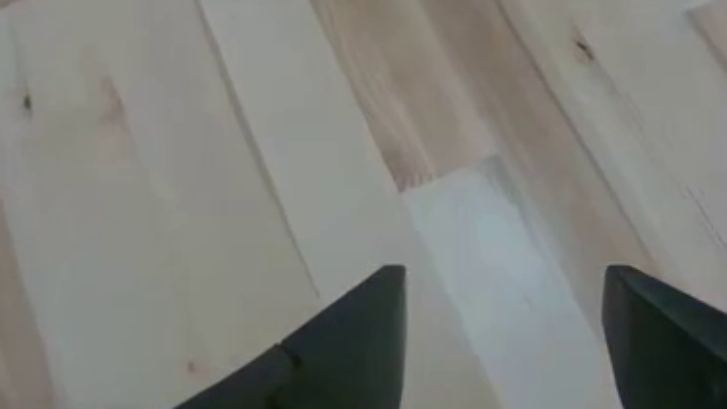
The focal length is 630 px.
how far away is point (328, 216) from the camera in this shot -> 24.8 centimetres
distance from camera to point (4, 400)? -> 23.4 centimetres
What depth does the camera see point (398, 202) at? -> 24.8 centimetres
